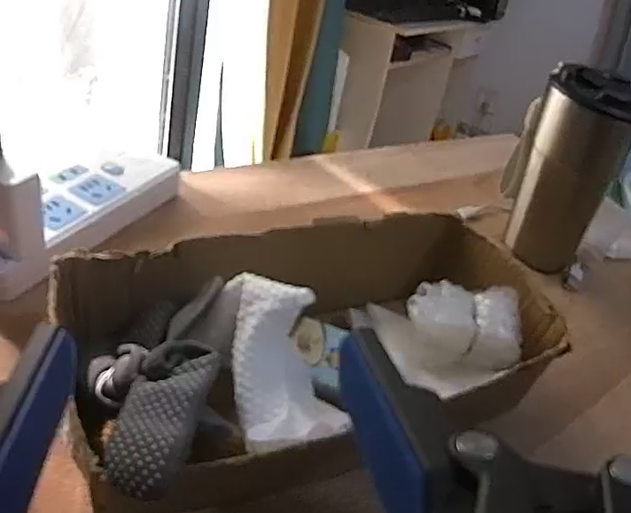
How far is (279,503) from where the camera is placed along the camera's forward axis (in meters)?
0.247

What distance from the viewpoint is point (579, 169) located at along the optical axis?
391 mm

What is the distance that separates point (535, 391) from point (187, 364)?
0.809 feet

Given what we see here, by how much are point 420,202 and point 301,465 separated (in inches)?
13.27

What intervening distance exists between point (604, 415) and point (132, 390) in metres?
0.314

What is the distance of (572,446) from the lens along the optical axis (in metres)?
0.308

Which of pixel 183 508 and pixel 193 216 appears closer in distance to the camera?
pixel 183 508

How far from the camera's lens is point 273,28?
3.047 ft

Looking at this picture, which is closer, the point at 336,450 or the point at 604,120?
the point at 336,450

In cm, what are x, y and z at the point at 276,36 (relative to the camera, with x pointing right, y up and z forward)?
(-6.2, 40.6, 95.2)

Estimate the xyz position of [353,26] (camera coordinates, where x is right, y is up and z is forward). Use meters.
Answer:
(0.106, 0.543, 1.219)

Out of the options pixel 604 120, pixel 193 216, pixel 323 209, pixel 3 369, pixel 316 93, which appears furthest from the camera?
pixel 316 93

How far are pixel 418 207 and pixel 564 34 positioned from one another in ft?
5.998

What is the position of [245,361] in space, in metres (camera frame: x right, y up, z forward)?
(-0.028, -0.045, 0.227)

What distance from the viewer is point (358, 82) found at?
1299mm

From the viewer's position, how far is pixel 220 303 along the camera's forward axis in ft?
0.834

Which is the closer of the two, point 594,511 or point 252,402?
point 594,511

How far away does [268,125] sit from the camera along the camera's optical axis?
1075 mm

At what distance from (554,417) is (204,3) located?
1.160 metres

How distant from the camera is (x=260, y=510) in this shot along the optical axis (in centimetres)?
24.3

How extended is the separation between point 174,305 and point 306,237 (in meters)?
0.084

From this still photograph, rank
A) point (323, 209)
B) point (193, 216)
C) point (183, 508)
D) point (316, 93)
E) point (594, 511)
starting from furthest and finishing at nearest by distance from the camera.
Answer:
point (316, 93) > point (323, 209) > point (193, 216) > point (183, 508) > point (594, 511)

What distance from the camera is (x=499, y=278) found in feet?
1.115
